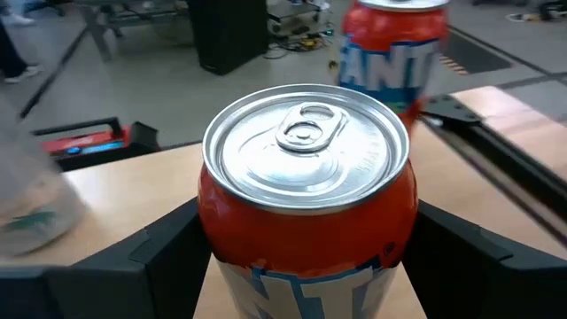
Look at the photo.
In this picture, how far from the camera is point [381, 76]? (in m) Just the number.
0.178
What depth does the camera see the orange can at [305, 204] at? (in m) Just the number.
0.064
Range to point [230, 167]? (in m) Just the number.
0.074
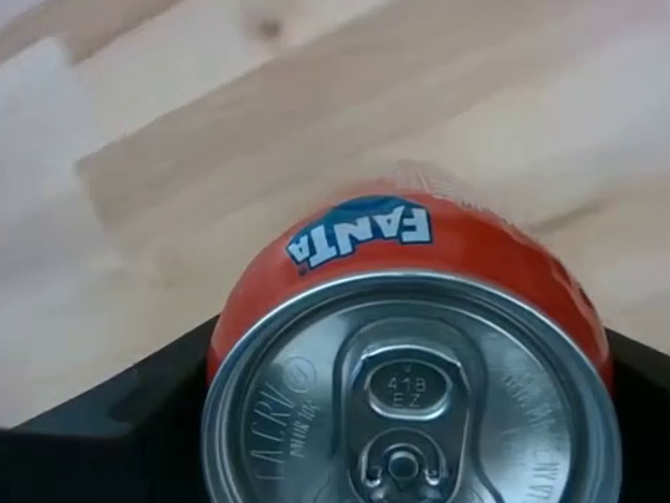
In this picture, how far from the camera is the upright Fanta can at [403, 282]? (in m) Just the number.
0.064
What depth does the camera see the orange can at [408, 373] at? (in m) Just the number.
0.067
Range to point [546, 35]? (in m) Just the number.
0.158
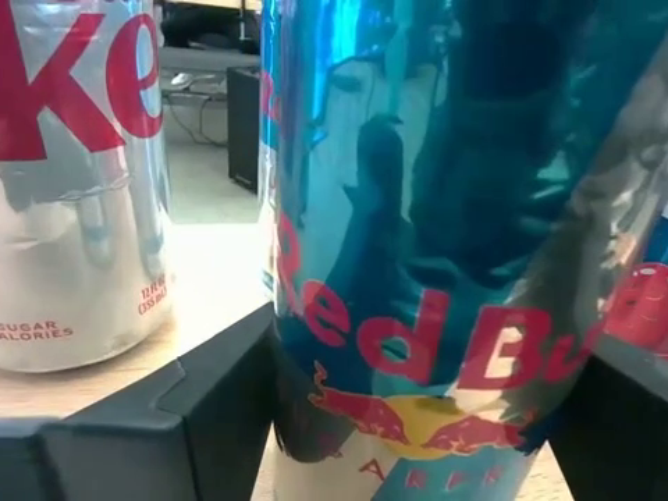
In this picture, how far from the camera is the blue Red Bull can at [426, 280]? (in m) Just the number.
0.056
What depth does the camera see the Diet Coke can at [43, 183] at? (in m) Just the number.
0.107
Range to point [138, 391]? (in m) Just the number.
0.066
